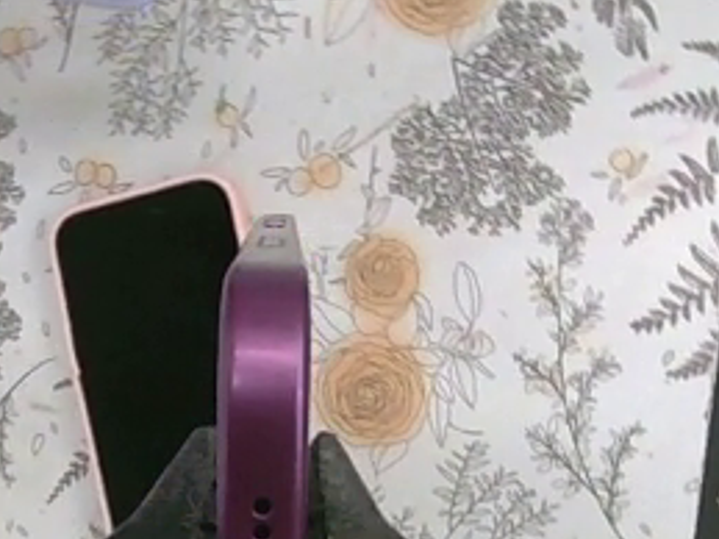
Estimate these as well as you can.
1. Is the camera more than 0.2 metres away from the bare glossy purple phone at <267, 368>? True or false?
False.
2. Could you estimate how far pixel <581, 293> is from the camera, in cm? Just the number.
37.4
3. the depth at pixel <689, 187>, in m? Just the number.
0.371
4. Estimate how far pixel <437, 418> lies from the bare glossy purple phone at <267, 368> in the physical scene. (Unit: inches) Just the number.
11.6
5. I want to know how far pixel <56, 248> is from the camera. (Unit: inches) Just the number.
15.5
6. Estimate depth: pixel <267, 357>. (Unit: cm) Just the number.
9.1
